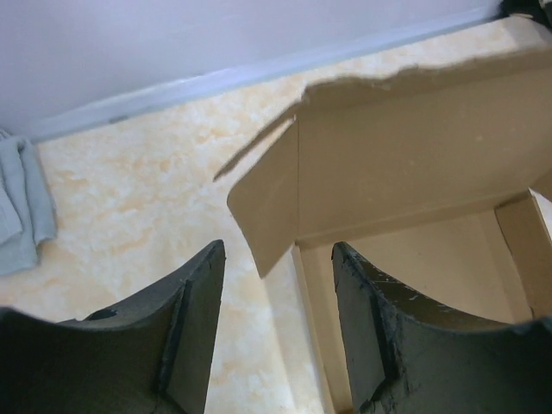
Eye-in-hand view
The left/right displacement of the grey cloth at [21, 207] relative to the tool tip is 32.0 cm to the left.
From the viewpoint of this photo, the grey cloth at [21, 207] is 40.8 cm away.
